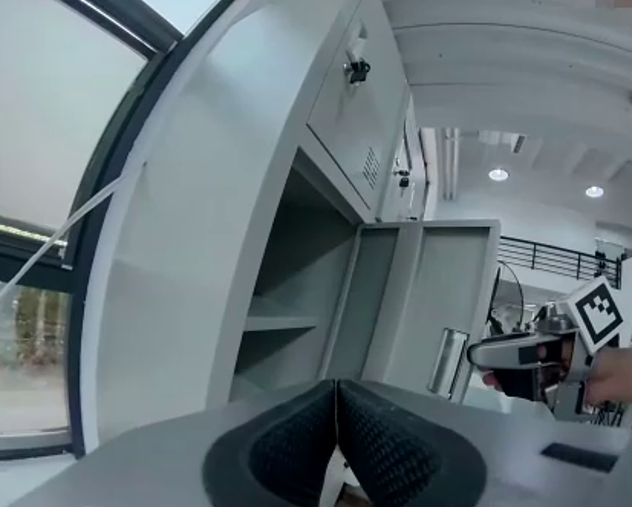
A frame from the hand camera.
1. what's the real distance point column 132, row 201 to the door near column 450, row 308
roughly 666 millimetres
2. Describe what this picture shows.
A gripper's dark textured fingers are in front of a light grey metal locker with an open compartment, with a window on the left and a hand holding another device with a black-and-white marker on the right.
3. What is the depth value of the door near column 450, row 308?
roughly 330 millimetres
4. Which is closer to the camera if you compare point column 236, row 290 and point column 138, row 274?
point column 236, row 290
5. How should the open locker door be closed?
Push it gently on its hinge until it shuts, keeping fingers and the other gripper out of the way.
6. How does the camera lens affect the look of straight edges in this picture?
They look curved, as with a wide-angle lens.
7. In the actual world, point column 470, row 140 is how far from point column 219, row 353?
roughly 5989 millimetres
